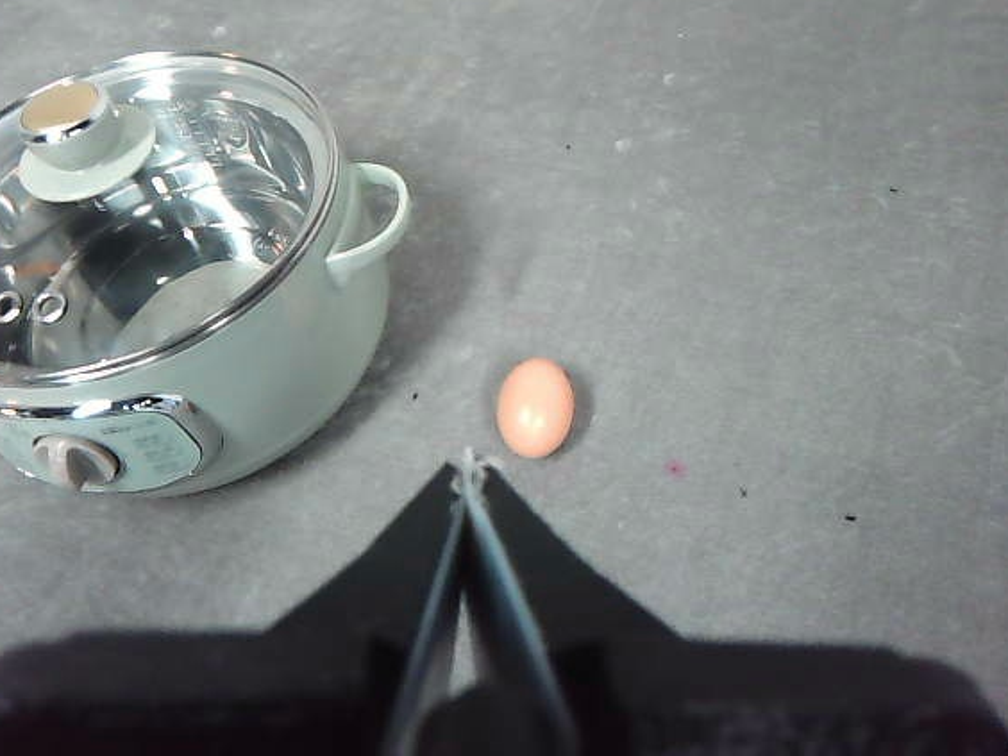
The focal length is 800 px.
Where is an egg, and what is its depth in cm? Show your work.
Location: (535, 403)
Edge pixels: (536, 358), (536, 456)
Size in the image = 456 - 358 = 98 px
Real size ≈ 5.5 cm
Distance from the camera = focal length · real size / size in the image = 800 · 5.5 / 98 = 44.9 cm
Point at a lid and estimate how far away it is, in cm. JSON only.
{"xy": [142, 197], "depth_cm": 50.2}
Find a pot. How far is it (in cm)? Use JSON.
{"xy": [136, 268], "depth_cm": 51.6}
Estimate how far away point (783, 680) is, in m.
0.055
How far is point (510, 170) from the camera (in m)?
0.598
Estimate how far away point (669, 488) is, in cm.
43.6
